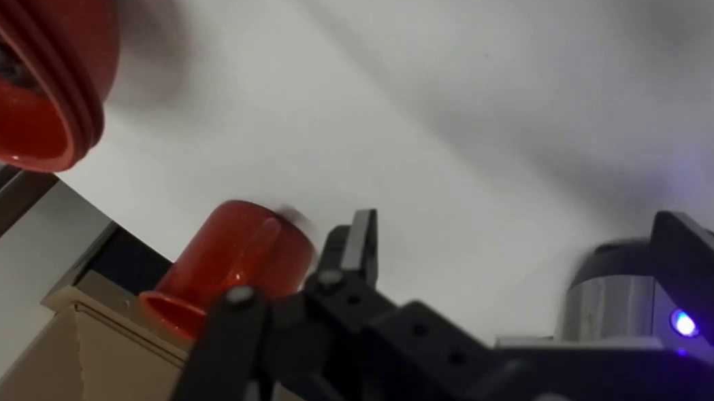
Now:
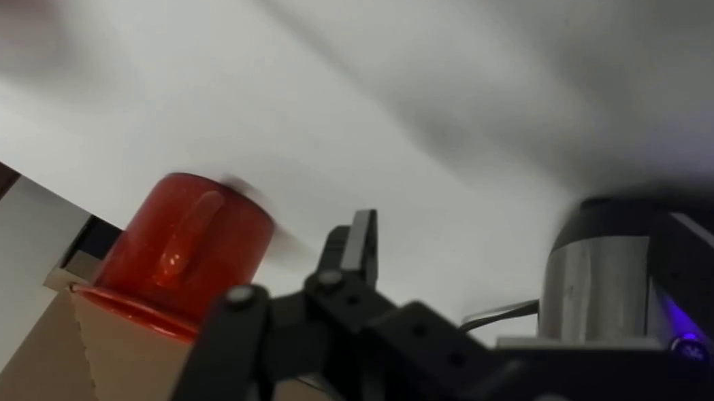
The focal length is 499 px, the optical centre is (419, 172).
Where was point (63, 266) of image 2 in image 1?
[74, 284]
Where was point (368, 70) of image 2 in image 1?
[438, 129]
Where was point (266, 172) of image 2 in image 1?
[321, 205]
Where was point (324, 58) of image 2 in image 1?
[404, 117]
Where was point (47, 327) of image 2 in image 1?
[47, 344]
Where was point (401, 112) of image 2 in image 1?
[458, 163]
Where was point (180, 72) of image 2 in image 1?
[274, 116]
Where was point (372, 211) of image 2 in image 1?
on the gripper
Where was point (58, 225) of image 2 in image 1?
[64, 245]
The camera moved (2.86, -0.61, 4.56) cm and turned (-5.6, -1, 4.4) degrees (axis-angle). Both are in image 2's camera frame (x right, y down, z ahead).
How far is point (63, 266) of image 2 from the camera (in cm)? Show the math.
Same point in image 1: (74, 284)
Lens distortion: small
Without the rotation = (74, 284) rotated by (5.6, 1, -4.4) degrees = (101, 258)
Disparity in x = 101 - 63 = 38 px
Pixels from centre = 101 - 419 = -318 px
Depth = (focal length * move right - pixels from centre * move ahead) / disparity = (499 * 2.86 - (-318) * 4.56) / 38 = (1427.14 - (-1450.08)) / 38 = 2877.22 / 38 = 75.7 cm
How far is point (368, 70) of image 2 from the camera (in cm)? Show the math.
Same point in image 1: (438, 129)
Lens distortion: small
Without the rotation = (438, 129) rotated by (5.6, 1, -4.4) degrees = (442, 78)
Disparity in x = 442 - 368 = 74 px
Pixels from centre = 442 - 419 = 23 px
Depth = (focal length * move right - pixels from centre * move ahead) / disparity = (499 * 2.86 - 23 * 4.56) / 74 = (1427.14 - 104.88) / 74 = 1322.26 / 74 = 17.9 cm
